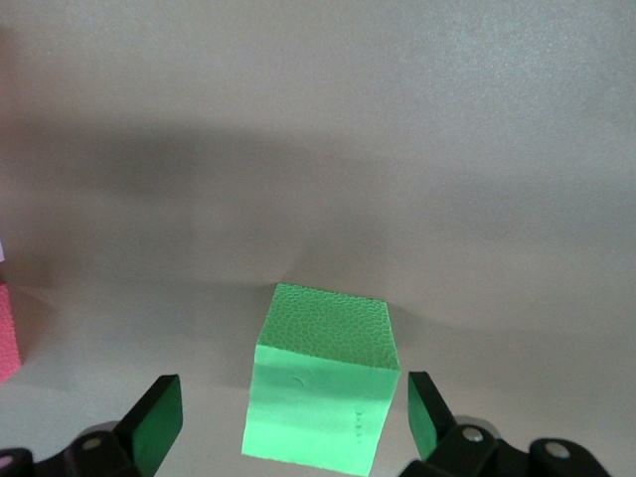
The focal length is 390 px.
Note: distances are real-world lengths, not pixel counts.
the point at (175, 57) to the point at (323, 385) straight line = 160 mm.
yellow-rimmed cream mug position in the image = Not in the image.
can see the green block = Yes.
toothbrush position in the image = Not in frame.
